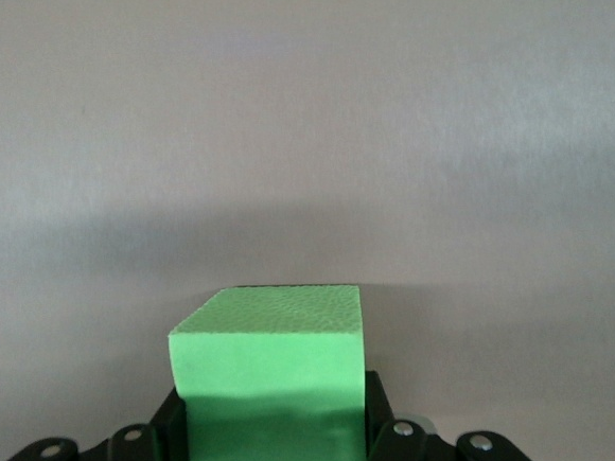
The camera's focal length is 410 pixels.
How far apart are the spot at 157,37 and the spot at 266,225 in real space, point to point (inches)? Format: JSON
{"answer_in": 3.6}
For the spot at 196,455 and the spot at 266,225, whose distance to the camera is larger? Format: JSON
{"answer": "spot at 266,225"}
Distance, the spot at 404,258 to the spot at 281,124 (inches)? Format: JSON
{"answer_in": 3.0}
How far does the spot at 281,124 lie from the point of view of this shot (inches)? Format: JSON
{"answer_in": 6.8}
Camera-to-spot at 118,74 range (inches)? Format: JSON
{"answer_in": 7.0}
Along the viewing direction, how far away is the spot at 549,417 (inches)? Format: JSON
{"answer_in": 6.8}
